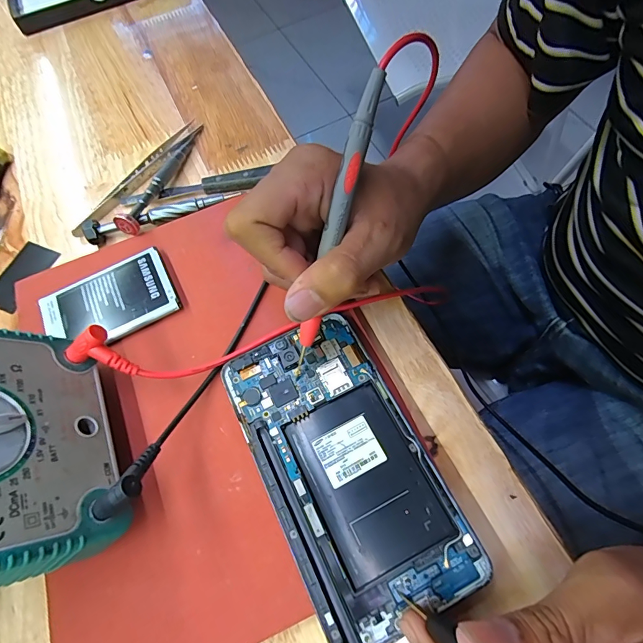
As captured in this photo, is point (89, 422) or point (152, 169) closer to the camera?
point (89, 422)

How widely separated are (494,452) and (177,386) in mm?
175

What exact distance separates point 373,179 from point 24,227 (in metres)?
0.267

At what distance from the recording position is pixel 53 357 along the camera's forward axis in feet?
0.657

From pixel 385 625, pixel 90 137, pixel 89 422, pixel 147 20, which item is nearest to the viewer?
pixel 385 625

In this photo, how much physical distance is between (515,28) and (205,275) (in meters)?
0.299

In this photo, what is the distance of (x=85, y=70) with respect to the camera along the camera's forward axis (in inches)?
14.95

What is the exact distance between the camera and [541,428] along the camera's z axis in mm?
347

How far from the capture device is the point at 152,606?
183 millimetres

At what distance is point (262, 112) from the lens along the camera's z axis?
0.336 meters

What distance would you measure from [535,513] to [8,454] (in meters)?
0.236

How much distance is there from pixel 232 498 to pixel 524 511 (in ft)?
0.470

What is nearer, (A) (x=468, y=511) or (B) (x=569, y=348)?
(A) (x=468, y=511)

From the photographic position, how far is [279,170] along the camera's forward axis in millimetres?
179

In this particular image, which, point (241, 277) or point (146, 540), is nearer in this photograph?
point (146, 540)

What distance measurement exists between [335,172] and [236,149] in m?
0.169

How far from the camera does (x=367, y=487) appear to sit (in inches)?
7.73

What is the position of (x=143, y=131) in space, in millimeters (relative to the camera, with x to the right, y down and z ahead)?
(-149, -159, 338)

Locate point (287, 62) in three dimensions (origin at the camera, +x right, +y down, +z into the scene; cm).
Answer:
(-12.6, -96.7, 150.3)

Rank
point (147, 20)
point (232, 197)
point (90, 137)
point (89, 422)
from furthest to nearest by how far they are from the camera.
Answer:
point (147, 20)
point (90, 137)
point (232, 197)
point (89, 422)

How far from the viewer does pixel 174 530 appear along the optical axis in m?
0.197

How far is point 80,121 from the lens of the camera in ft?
1.142

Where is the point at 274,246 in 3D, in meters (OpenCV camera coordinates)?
(-0.021, -0.033, 0.179)
